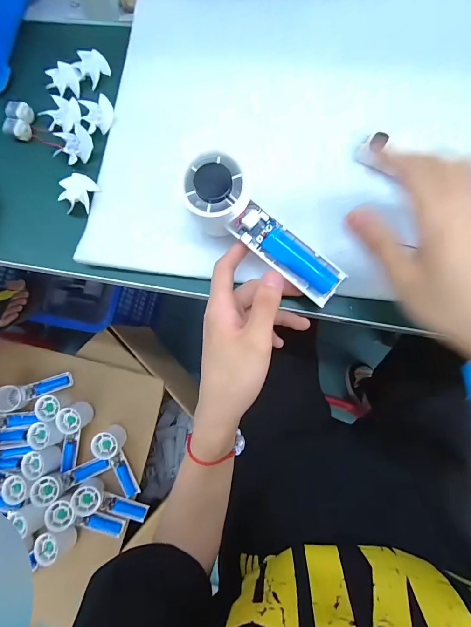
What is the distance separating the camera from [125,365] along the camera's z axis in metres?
0.74

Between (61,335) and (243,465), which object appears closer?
(243,465)

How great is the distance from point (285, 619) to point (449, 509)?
25.6cm

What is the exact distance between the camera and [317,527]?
0.41 m

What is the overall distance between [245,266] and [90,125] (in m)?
0.23

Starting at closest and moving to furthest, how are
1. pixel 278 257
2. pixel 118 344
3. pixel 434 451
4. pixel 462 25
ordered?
pixel 278 257, pixel 462 25, pixel 434 451, pixel 118 344

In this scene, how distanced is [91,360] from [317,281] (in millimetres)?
660

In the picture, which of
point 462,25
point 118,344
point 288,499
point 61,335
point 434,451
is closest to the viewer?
point 462,25

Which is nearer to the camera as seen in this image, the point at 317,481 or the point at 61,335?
the point at 317,481

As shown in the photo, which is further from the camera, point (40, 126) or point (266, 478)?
point (266, 478)

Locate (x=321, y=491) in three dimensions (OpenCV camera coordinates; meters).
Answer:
(0.122, 0.255, 0.434)

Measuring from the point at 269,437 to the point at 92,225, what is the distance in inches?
14.97

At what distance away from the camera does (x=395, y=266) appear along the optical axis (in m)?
0.21

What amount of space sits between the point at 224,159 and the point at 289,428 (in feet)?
1.28

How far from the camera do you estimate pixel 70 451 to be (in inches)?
26.86

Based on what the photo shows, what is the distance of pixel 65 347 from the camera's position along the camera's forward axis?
3.662 feet

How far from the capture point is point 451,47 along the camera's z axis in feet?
1.05

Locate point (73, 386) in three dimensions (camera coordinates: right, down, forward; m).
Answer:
(-0.389, 0.175, 0.727)

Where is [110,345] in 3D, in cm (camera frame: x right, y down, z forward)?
(-30.5, 7.9, 74.2)

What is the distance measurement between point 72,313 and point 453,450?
42.19 inches

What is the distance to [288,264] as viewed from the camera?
0.25 metres

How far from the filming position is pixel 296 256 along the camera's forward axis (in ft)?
0.81

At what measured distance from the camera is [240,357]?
0.21 metres
